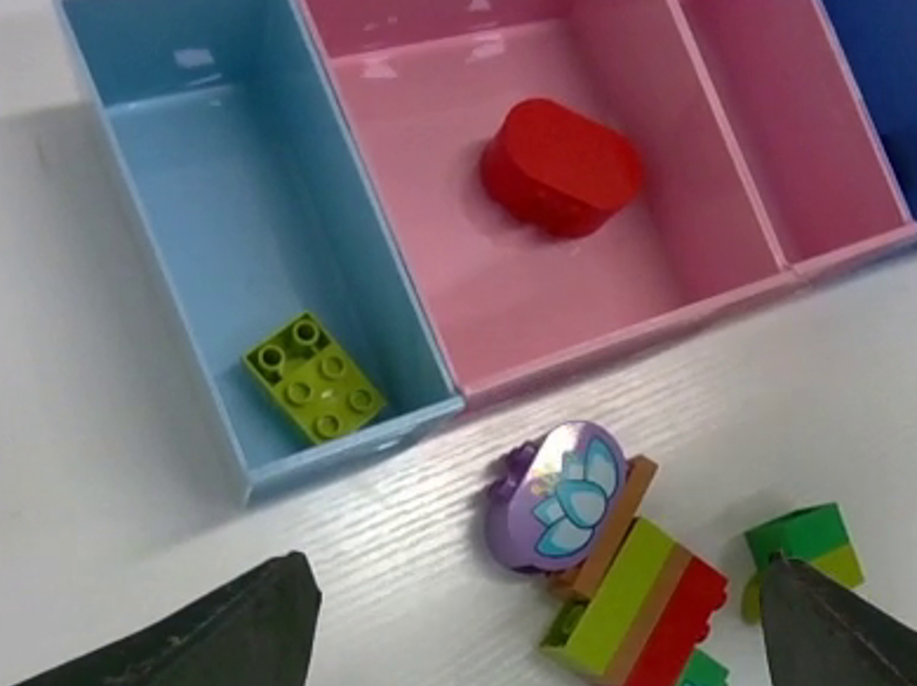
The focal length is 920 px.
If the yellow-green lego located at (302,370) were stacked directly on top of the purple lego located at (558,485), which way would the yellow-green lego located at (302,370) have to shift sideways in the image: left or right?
right
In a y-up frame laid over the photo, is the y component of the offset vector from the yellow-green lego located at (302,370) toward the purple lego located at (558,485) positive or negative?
negative
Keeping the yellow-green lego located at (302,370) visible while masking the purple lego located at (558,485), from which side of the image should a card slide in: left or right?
right
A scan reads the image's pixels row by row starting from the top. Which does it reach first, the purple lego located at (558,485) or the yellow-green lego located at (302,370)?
the yellow-green lego
